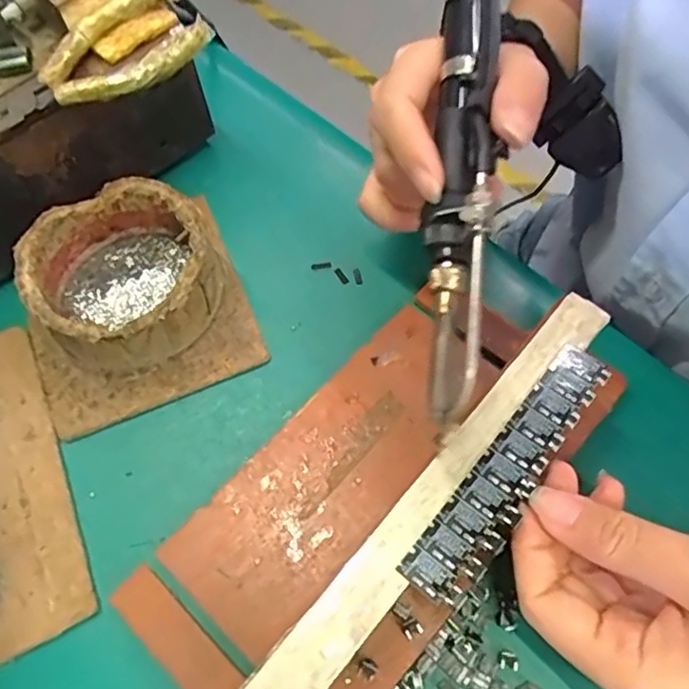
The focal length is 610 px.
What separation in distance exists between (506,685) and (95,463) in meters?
0.187

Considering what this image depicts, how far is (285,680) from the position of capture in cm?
19.3

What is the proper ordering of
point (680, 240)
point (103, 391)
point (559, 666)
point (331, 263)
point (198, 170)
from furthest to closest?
point (198, 170) > point (331, 263) > point (103, 391) > point (680, 240) > point (559, 666)

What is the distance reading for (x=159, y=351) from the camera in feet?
0.912

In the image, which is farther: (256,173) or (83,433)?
(256,173)

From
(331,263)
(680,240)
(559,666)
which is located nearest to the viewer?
(559,666)

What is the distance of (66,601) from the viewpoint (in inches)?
9.49

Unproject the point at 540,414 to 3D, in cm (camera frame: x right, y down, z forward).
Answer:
(7.2, 2.6, 22.7)

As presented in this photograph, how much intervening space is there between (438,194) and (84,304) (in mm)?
187

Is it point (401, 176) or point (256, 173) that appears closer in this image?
point (401, 176)

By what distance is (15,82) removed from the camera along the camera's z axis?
0.281 m

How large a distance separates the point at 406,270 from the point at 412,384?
0.066m

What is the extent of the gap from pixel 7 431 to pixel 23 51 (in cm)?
17.4

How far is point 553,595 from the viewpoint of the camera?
0.656 ft

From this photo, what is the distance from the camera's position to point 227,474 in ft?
0.868

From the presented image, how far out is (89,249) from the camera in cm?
31.4

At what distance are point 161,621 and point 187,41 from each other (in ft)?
0.823

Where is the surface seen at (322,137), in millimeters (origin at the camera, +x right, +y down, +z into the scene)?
(-13, -123, 365)

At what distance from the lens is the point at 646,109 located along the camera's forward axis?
0.844 ft

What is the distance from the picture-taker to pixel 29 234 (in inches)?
10.82

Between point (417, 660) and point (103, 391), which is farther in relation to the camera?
point (103, 391)

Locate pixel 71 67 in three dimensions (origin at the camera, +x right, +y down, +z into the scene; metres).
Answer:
(-0.123, -0.126, 0.278)

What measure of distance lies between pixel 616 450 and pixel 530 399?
8.9cm
